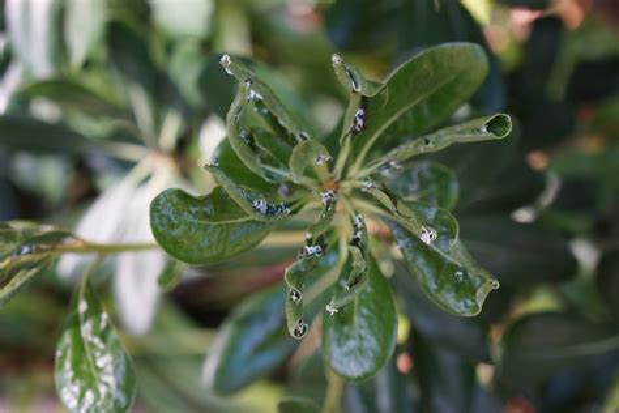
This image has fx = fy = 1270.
Which of these two is further from the camera: the glossy leaf near [257, 336], the rosette of leaves? Answer: The glossy leaf is more distant.
From where the camera sits, does the spot at pixel [541, 107] lie nearer than the spot at pixel [353, 326]? Write 1 for yes and 0 for no. Answer: 0
how far is it the glossy leaf near [257, 336] to the green leaf near [422, 94]
In m, please. Answer: Straight line: 0.126m.
What's the range from the camera to the green leaf near [422, 94]? In m, please. Answer: 0.374m or so.
camera to the spot at pixel [587, 207] distance pls
In m, please. Answer: Approximately 0.511m.
